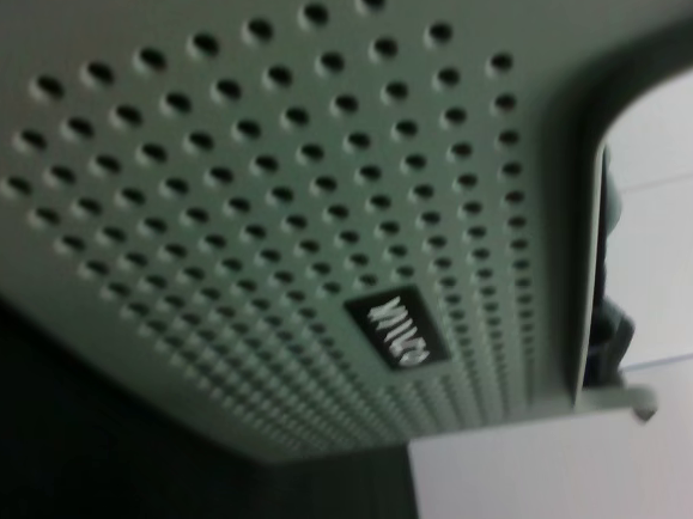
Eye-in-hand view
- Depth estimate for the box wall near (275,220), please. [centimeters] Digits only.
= 16.8
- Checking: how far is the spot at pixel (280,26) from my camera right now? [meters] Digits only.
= 0.127
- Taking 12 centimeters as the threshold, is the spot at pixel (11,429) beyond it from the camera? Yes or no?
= yes
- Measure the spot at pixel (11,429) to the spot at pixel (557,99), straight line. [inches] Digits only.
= 6.2
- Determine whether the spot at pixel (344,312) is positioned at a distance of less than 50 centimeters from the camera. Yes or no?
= yes
